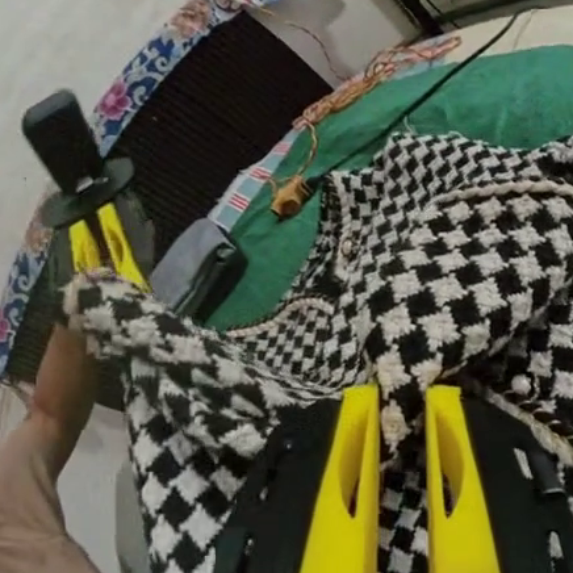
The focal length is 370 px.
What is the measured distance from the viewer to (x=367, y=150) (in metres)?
0.666

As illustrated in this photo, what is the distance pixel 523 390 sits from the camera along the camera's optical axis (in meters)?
0.194

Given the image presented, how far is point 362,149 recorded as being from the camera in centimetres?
69.1

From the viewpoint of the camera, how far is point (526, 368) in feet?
0.669

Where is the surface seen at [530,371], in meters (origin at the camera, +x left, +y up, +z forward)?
(-0.160, -0.050, 0.202)

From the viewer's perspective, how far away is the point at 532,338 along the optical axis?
0.211 meters

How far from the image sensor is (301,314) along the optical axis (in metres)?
0.476

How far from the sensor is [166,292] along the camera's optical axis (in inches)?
39.13

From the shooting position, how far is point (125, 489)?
22.85 inches

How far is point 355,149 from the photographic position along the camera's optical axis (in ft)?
2.359
